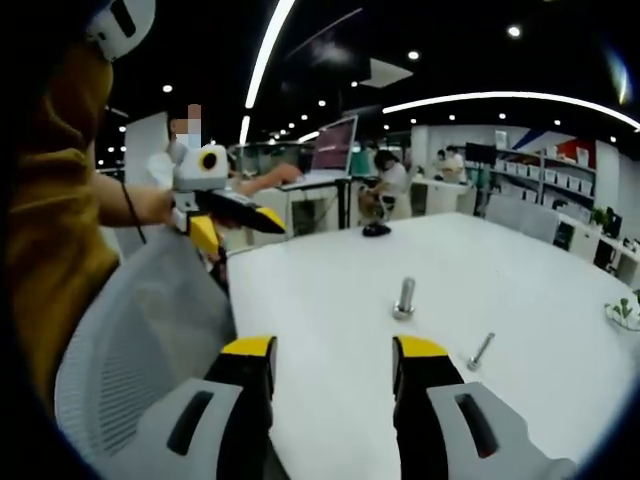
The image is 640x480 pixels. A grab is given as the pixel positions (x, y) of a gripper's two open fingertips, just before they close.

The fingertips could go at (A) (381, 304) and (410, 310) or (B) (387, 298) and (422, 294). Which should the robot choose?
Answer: B

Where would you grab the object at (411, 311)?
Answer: [[393, 298], [419, 296]]

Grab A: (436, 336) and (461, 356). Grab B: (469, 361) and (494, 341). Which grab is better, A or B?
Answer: B

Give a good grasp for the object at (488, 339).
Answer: [[472, 344], [491, 355]]

